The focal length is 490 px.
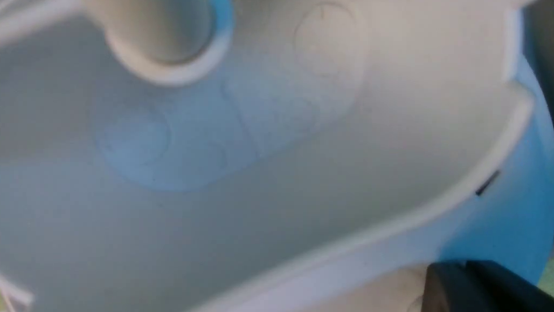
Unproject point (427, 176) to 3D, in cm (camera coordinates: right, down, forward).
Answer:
(2.1, 0.3, 6.7)

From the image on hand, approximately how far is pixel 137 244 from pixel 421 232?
72 mm

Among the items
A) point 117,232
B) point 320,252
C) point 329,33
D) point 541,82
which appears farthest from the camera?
point 541,82

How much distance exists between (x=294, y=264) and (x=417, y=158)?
0.084 ft

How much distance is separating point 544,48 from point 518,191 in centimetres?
3.9

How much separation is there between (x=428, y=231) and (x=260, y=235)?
5.8 cm

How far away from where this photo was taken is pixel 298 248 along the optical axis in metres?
0.07

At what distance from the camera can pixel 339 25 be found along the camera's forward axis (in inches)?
4.29

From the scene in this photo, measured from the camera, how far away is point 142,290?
7.2 cm

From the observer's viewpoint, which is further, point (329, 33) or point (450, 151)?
point (329, 33)

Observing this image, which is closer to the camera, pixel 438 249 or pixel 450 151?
pixel 450 151

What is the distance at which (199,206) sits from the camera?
10.3cm

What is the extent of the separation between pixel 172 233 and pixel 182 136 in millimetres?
28

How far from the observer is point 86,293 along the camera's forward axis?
0.07 meters

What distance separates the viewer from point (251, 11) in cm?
10.9

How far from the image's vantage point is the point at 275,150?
0.376 ft

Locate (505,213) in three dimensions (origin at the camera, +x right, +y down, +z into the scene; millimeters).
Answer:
(58, 15, 124)

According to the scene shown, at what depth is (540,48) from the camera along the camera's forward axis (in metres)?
0.13

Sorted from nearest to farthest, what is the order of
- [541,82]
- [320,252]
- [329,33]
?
[320,252] < [329,33] < [541,82]

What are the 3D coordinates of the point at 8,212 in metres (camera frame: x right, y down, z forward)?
(-0.037, 0.008, 0.068)

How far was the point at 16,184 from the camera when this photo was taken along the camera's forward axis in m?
0.07

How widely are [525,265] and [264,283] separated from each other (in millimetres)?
95

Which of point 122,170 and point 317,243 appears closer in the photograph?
point 317,243
